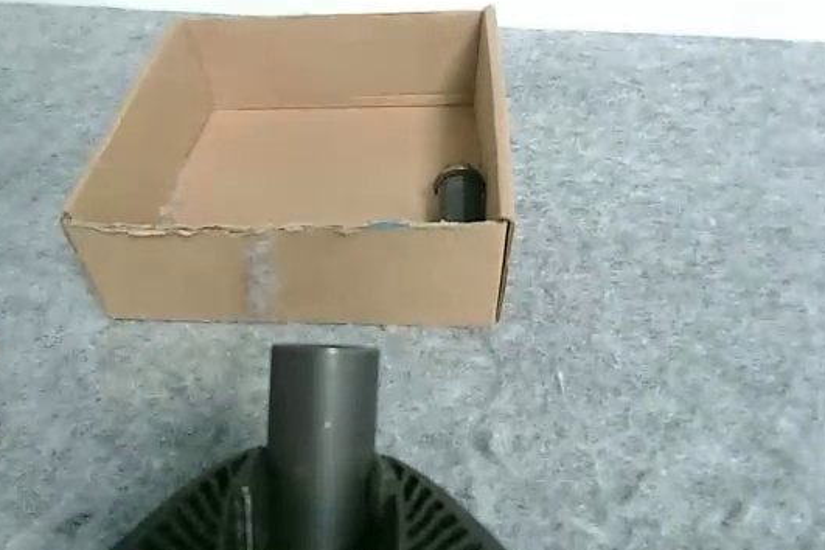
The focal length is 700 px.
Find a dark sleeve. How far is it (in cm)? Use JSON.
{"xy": [323, 415], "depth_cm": 10.6}
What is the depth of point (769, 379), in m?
0.234
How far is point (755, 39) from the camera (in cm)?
38.2
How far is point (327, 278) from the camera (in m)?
0.245
